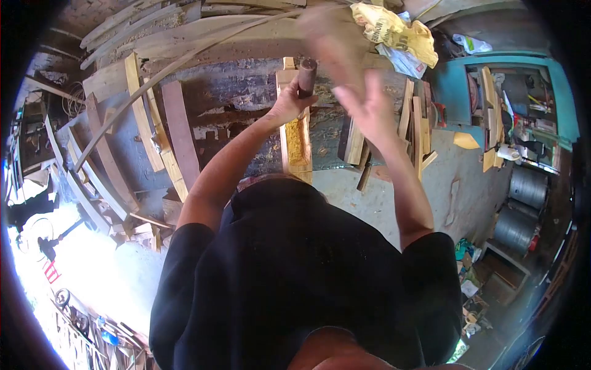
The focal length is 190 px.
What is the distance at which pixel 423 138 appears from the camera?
26.14 inches

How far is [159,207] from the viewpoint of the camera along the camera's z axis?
117.8cm

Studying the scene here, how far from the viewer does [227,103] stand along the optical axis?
1.739 ft

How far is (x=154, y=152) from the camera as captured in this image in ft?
1.620

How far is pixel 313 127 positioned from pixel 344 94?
1.187 ft

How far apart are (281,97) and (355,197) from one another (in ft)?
4.224

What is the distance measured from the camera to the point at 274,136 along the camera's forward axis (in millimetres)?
583

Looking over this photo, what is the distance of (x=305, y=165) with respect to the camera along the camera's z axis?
584 mm

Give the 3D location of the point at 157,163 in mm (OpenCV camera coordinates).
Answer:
(-456, -73, 503)

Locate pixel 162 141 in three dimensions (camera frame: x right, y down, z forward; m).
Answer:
(-0.430, -0.142, 0.491)

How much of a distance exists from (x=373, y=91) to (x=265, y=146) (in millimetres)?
411

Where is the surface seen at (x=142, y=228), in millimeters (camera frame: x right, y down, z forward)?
(-1224, 344, 1121)

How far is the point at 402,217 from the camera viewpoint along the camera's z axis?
326mm

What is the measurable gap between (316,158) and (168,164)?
49.8 centimetres

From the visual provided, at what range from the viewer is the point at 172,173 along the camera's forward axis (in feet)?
1.727

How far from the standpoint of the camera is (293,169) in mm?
570

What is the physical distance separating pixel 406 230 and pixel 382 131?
0.676 feet

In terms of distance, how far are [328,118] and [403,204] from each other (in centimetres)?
39.8
